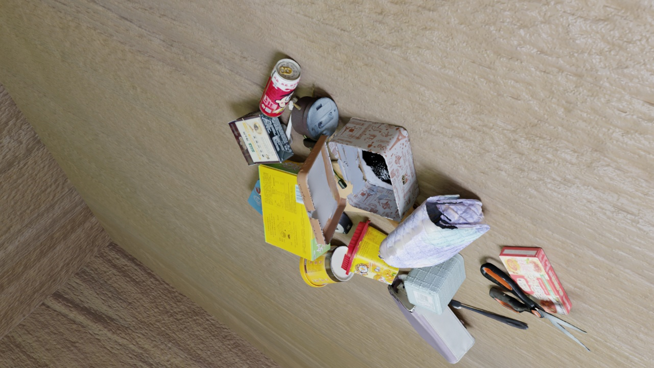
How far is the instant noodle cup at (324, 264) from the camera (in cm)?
126.3
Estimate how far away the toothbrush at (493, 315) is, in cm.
105.0
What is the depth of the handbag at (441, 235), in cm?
86.3
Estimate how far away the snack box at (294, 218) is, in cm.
109.1
